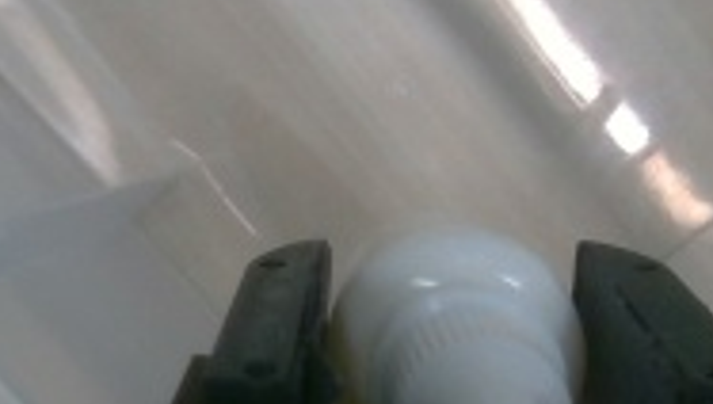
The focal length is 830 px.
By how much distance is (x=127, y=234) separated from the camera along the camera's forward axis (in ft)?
0.671

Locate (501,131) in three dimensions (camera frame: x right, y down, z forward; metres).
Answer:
(0.035, -0.017, 0.201)

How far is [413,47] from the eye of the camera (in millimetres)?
199

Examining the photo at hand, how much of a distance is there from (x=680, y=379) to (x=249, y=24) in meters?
0.148

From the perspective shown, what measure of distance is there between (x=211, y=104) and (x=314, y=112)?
0.025 meters

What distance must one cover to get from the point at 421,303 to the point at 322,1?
0.411 feet

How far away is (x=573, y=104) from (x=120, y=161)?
0.362 ft

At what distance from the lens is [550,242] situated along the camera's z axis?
205mm

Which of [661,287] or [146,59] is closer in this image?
[661,287]

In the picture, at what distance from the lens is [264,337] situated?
8.2 centimetres

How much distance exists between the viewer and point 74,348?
0.208 meters

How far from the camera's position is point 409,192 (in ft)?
0.667

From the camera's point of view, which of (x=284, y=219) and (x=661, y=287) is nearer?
(x=661, y=287)

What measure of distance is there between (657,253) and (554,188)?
0.031 meters

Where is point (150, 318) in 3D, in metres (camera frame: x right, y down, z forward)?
(-0.051, 0.029, 0.207)

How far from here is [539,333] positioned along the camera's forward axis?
0.086 meters

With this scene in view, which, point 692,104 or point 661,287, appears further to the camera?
point 692,104

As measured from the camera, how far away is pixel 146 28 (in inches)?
7.79

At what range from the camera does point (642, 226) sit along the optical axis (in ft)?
0.673

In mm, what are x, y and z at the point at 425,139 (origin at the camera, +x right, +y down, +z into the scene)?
(17, -15, 202)

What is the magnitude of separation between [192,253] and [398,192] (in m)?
0.053
